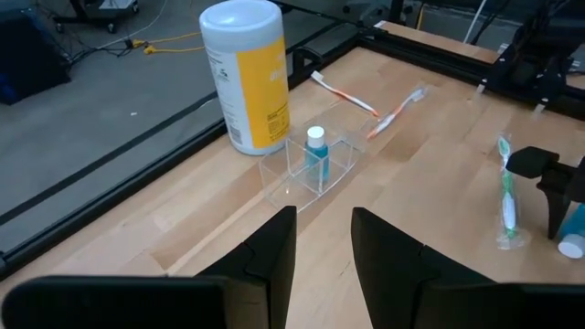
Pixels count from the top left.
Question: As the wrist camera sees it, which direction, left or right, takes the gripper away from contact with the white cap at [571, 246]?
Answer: left

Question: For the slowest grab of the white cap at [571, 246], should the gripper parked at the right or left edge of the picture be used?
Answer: left

